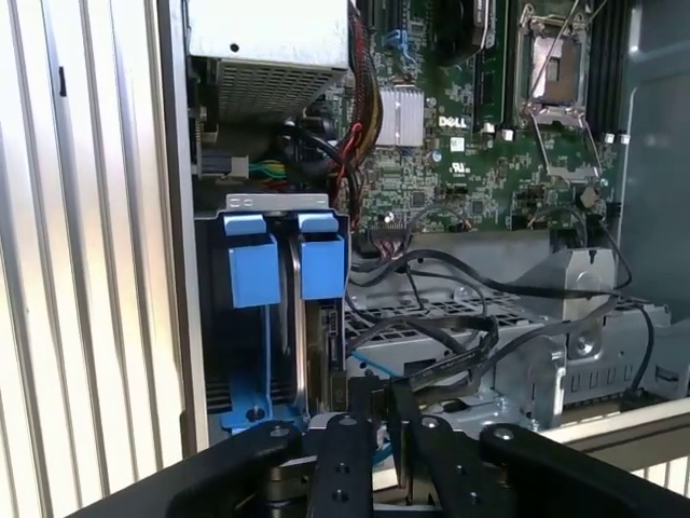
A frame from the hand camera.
Give me the difference in range between the point at x=142, y=377 and the perforated cage near x=415, y=351, the first being farther.
4 centimetres
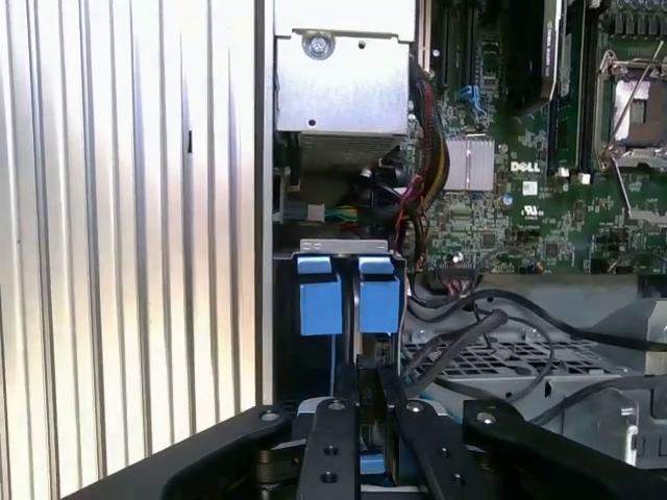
Give me the difference in range between the point at x=518, y=70 and the disk near x=379, y=304, the first being farther.
10 centimetres
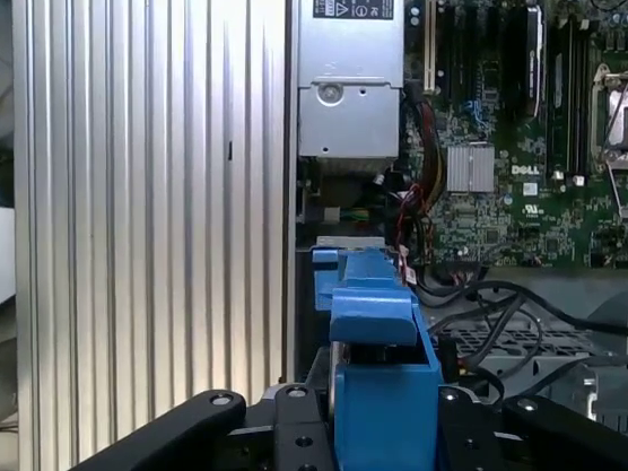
Give me the difference in range between the point at x=138, y=253 and the disk near x=380, y=349, the first being farther.
34 centimetres
